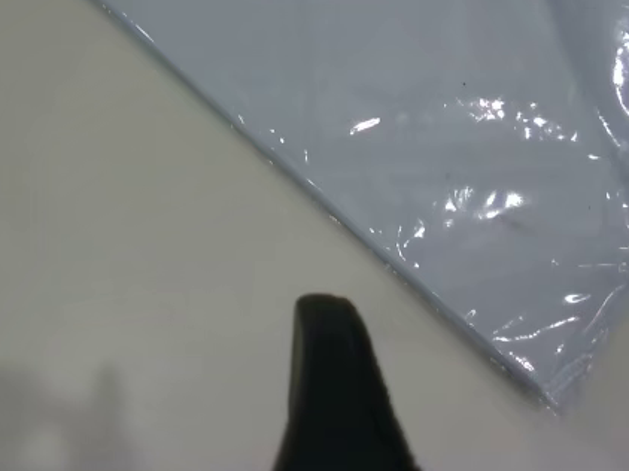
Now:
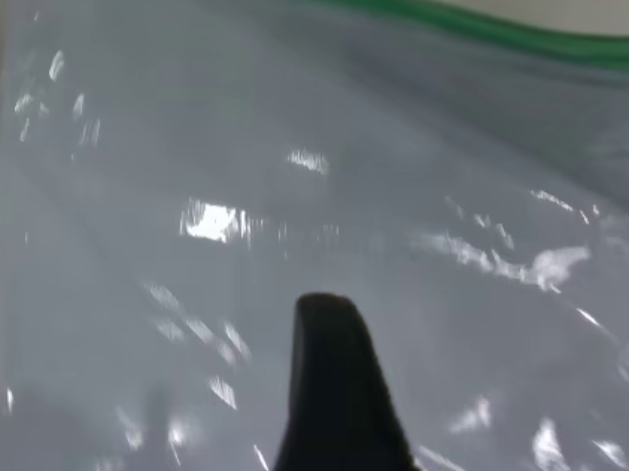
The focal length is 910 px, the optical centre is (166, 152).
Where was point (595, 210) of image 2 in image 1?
out of view
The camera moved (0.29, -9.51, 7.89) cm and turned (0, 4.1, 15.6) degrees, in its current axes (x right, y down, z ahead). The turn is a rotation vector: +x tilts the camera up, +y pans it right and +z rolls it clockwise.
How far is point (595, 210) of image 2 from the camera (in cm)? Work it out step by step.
Match in image 1: out of view, so can't triangulate
Estimated depth ≈ 42.1 cm
